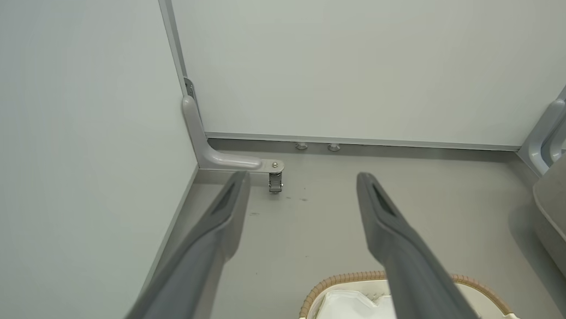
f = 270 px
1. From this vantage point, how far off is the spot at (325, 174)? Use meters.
Looks like 0.750 meters.
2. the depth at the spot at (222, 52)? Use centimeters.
About 61.1 centimeters from the camera.
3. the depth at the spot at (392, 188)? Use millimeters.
Roughly 710 millimeters from the viewpoint.
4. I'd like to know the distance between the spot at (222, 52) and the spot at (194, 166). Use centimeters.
Just about 26.6 centimeters.
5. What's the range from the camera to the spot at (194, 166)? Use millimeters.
The spot at (194, 166) sits about 627 millimeters away.
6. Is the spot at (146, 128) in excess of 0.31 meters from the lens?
yes
